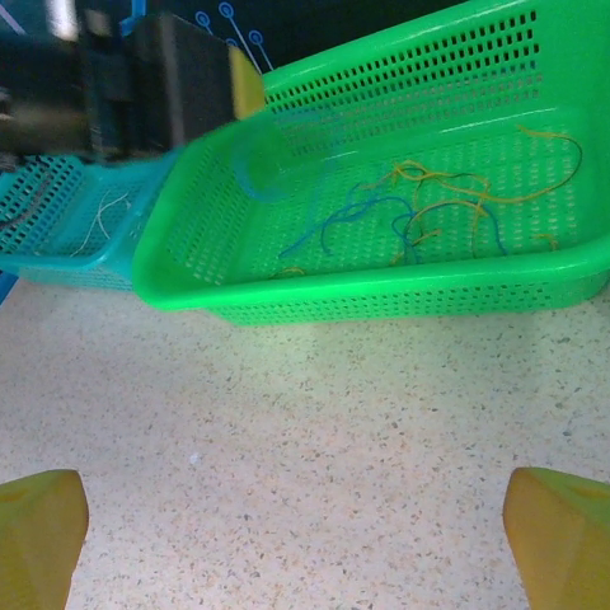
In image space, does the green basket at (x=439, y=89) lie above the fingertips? Yes
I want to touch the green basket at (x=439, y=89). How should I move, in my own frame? Right: 13.0cm, up: 5.4cm and forward: 40.5cm
